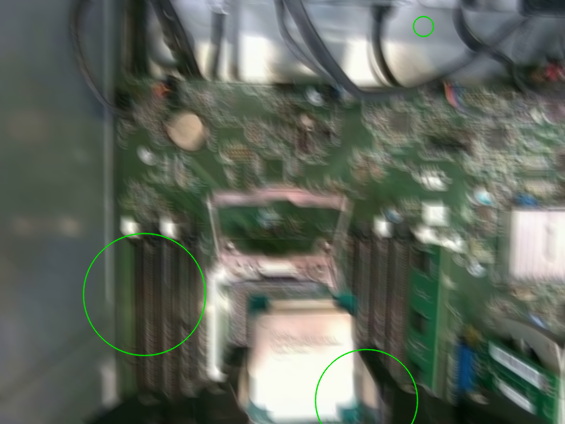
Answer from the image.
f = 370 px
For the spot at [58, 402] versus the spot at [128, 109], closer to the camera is the spot at [58, 402].
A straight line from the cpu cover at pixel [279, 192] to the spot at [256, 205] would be 1.5 cm long.
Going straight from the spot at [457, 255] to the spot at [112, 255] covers 20.2 cm.
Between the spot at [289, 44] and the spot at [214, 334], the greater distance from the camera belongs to the spot at [214, 334].
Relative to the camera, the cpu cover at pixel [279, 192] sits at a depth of 21.2 cm.
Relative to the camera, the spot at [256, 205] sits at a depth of 21.4 cm.
